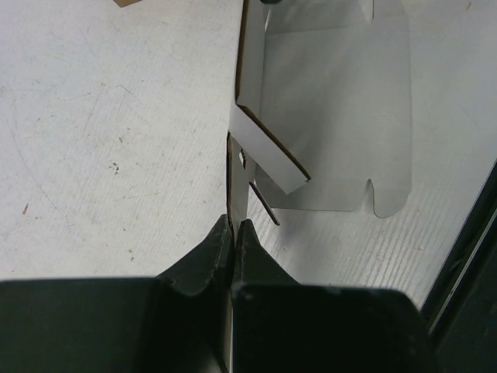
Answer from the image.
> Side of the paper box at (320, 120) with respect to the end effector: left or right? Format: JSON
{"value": "right"}
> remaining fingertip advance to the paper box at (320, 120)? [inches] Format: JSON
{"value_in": 4.1}
